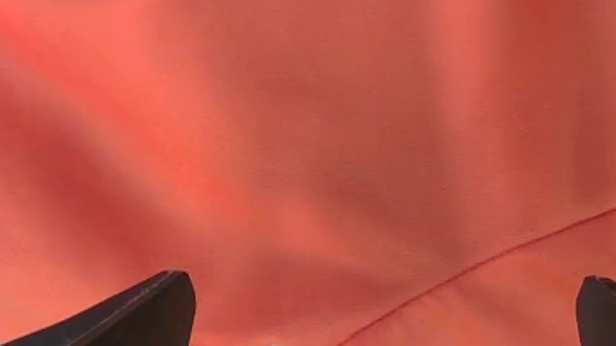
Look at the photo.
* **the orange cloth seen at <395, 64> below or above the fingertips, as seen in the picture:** Above.
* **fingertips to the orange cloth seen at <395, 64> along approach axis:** 59 mm.
